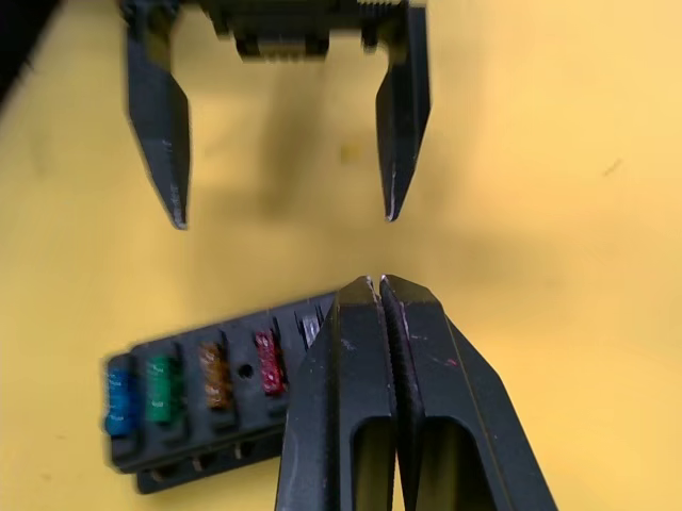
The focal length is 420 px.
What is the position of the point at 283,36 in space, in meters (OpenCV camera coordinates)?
(-0.022, -0.083, 0.159)

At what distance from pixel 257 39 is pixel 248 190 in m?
0.061

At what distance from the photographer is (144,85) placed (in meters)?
0.135

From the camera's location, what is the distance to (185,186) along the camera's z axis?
0.476 ft

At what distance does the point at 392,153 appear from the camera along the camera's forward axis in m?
0.143

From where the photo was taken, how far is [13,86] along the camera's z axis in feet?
0.709

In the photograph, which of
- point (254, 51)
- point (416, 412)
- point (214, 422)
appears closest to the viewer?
point (416, 412)

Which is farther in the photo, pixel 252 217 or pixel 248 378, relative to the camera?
pixel 252 217

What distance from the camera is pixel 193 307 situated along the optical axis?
0.534ft

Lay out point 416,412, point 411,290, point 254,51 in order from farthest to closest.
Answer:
1. point 254,51
2. point 411,290
3. point 416,412

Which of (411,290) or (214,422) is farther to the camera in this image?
(214,422)

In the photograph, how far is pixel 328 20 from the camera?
5.98 inches

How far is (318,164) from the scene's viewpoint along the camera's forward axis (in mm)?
189

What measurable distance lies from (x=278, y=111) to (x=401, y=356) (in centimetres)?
16.3

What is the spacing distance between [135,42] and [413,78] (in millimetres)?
93

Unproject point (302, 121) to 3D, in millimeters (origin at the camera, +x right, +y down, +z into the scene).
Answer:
(-18, -62, 199)

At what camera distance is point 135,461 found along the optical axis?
120 mm

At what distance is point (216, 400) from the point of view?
4.81 inches

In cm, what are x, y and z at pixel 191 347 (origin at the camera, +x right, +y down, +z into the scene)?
(-4.8, 3.1, 13.4)

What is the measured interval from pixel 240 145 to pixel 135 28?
0.067 m

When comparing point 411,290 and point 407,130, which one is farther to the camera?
point 407,130

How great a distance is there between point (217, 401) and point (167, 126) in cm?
8.9
